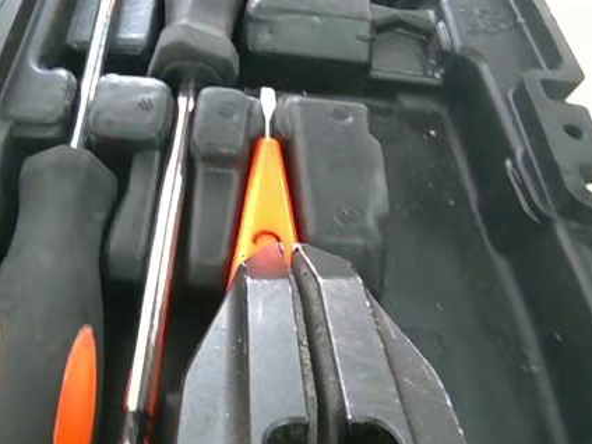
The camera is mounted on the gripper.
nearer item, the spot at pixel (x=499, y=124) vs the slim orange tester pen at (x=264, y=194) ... slim orange tester pen at (x=264, y=194)
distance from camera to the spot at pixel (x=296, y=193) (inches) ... 4.6
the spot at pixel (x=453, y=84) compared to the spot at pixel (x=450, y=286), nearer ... spot at pixel (x=450, y=286)
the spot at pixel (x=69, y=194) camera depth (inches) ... 4.1
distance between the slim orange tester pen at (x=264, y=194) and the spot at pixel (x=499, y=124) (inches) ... 2.5
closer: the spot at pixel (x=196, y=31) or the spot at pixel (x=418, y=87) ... spot at pixel (x=196, y=31)
